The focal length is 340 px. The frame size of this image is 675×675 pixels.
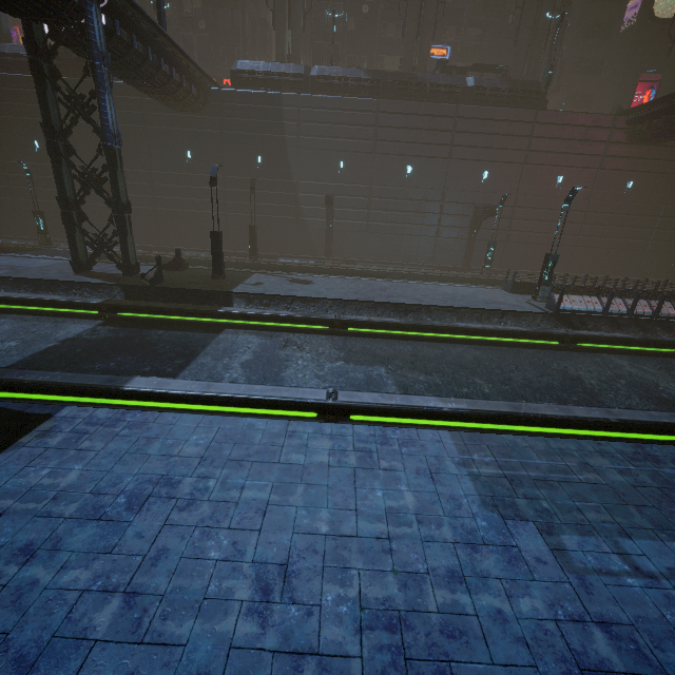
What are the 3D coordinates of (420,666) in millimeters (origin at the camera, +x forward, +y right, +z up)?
(3154, 774, -3071)

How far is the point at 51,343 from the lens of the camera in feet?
39.0

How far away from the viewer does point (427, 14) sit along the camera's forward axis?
27.0 metres

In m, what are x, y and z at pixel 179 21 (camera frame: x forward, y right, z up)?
(31.61, -14.77, 29.58)

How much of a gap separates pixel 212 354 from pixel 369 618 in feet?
32.3

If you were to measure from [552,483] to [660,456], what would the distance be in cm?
272

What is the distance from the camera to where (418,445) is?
243 inches

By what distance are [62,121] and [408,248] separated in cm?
2347

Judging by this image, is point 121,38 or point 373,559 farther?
point 121,38

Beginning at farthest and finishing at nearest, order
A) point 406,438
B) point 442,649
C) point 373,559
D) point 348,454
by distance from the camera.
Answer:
point 406,438 → point 348,454 → point 373,559 → point 442,649

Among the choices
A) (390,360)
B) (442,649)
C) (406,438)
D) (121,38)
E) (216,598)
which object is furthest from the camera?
(121,38)

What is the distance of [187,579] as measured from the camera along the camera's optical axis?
3.74 meters

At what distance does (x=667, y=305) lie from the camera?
16484 millimetres

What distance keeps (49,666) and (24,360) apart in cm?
1072

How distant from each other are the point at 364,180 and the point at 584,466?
26.5 m

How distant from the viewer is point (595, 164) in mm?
26688

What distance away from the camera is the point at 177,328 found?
14016mm

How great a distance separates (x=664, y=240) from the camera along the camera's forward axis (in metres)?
28.7

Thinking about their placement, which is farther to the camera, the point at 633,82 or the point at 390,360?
the point at 633,82

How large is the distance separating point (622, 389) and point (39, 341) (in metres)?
20.2

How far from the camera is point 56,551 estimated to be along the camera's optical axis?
155 inches

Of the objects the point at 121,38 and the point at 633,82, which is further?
the point at 633,82

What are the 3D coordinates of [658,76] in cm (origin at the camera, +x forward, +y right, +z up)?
(3300, 3140, 2552)
